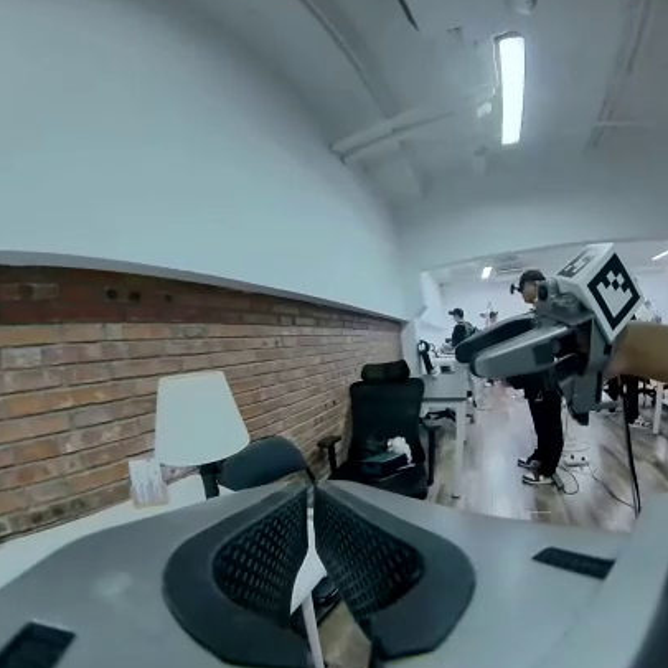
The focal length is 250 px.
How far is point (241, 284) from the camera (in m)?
0.922
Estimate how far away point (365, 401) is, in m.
1.672
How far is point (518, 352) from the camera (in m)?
0.186
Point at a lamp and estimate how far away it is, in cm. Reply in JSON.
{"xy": [198, 429], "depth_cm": 45.4}
